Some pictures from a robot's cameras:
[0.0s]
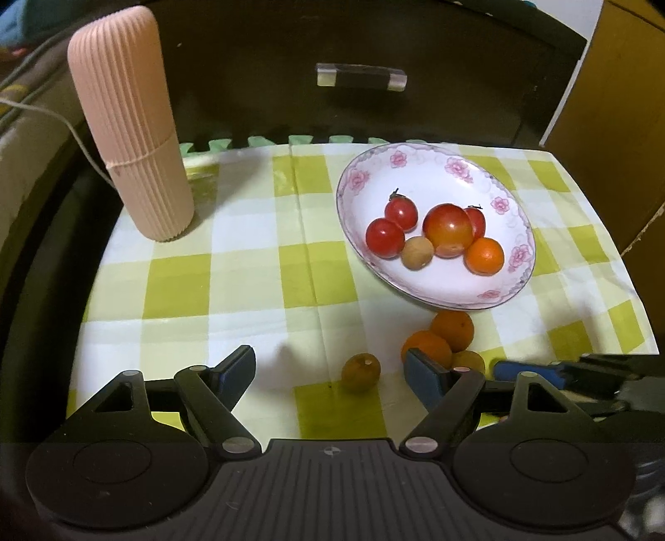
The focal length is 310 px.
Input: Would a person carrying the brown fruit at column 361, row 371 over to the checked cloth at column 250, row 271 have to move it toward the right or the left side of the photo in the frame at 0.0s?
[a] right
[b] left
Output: b
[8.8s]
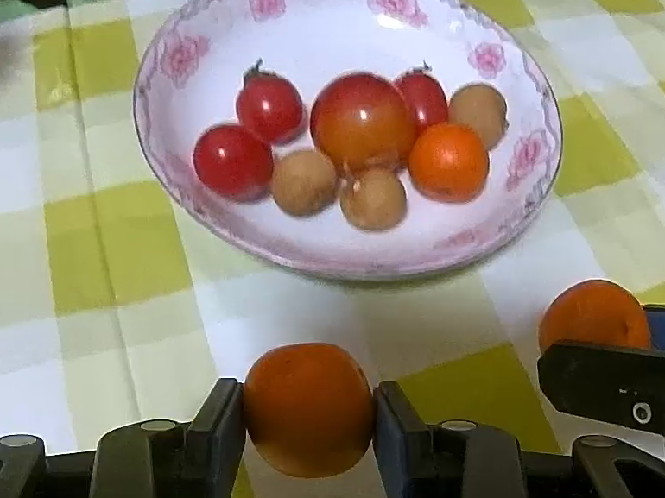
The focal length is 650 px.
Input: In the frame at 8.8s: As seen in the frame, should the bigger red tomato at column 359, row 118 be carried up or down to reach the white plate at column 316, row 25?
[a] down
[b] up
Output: b
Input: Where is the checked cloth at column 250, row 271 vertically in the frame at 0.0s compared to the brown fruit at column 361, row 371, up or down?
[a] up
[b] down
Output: a
